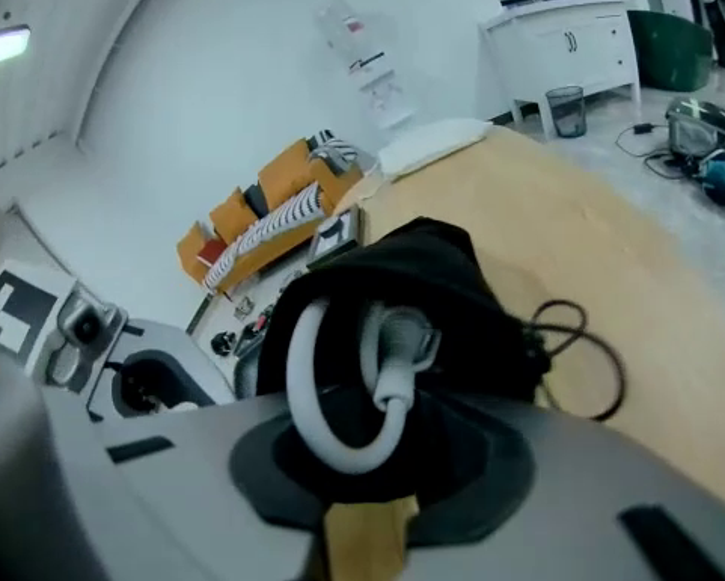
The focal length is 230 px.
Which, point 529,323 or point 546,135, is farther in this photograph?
point 546,135

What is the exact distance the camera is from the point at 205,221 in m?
2.114

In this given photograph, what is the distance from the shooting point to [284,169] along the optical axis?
159.2 centimetres

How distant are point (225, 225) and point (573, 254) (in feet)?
7.954

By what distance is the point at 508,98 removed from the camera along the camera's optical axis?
1113 millimetres

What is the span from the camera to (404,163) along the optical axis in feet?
1.566

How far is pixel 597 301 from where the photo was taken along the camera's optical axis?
5.23 inches

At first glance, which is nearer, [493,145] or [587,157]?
[493,145]

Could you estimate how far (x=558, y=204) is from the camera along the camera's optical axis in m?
0.203

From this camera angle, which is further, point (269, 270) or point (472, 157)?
point (269, 270)

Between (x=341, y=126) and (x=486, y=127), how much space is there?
4.727 ft

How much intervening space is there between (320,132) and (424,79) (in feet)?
2.789

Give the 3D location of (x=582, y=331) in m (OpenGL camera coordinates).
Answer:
(0.172, -0.037, -0.133)

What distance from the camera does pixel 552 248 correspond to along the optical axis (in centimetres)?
18.4

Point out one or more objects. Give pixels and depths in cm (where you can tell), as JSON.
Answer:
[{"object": "wooden table", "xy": [674, 322]}, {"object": "black drawstring", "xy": [591, 355], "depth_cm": 12.0}, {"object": "black cloth bag", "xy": [451, 279]}]

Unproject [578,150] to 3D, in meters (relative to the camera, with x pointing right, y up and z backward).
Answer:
(1.103, 0.713, -0.735)

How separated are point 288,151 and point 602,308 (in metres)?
1.932

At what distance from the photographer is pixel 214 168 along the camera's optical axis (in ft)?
5.704
